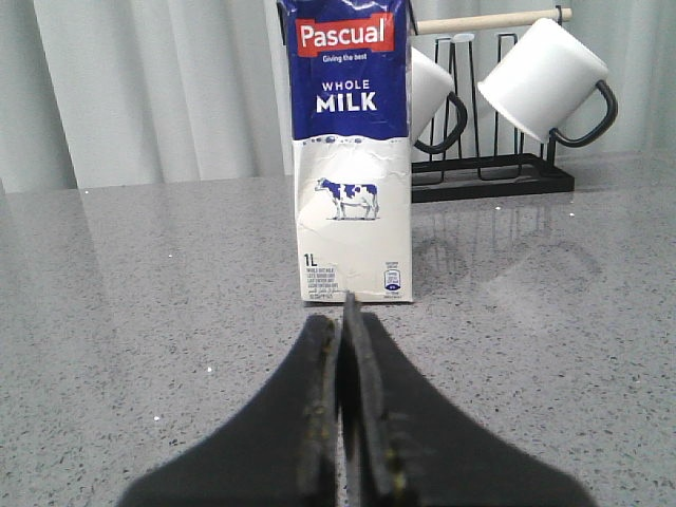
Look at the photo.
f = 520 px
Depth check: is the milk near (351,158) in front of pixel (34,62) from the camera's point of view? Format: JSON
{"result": true}
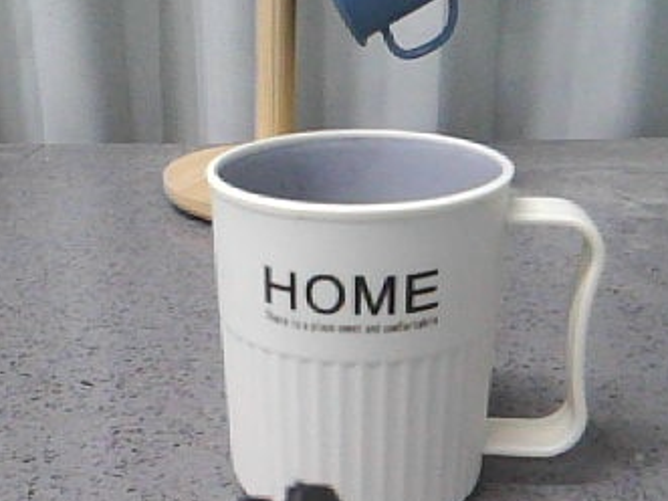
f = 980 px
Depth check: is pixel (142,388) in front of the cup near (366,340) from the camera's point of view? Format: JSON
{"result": false}
